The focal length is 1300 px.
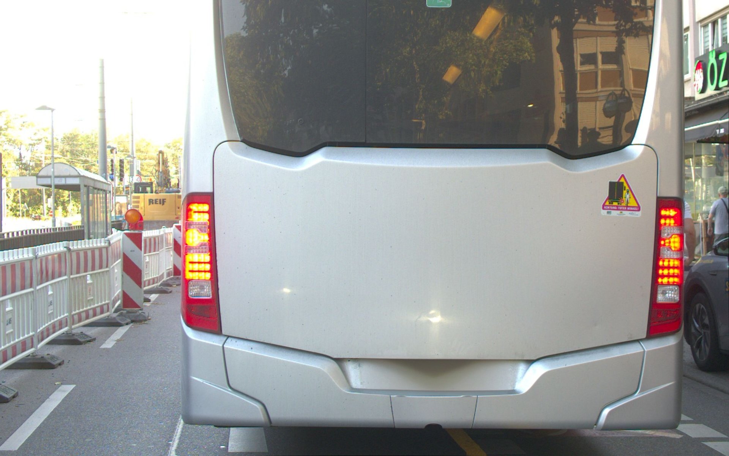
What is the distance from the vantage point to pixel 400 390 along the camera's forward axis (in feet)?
20.6

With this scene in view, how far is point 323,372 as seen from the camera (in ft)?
20.7

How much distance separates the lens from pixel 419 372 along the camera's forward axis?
628cm

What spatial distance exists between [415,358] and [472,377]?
0.28m

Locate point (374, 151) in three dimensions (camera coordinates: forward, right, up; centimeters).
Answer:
(623, 6, 34)

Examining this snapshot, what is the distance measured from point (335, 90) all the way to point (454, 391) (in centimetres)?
154

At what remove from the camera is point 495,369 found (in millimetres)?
6292

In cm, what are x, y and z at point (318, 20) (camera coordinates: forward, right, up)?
(626, -21, 97)

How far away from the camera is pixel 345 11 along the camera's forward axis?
6.25 m

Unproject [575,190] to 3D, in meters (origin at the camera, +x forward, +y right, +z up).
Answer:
(6.26, 1.02, 0.16)

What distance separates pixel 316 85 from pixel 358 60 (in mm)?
249

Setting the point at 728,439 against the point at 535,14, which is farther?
the point at 728,439

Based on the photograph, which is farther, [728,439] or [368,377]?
[728,439]

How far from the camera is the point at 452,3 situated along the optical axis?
628cm

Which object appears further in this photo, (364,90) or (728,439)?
(728,439)

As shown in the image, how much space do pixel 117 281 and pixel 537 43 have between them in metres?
11.2

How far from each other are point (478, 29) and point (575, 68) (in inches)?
19.9

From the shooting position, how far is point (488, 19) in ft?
20.5

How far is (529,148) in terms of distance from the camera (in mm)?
6238

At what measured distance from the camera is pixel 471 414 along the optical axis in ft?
20.6

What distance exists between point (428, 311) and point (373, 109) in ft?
3.28
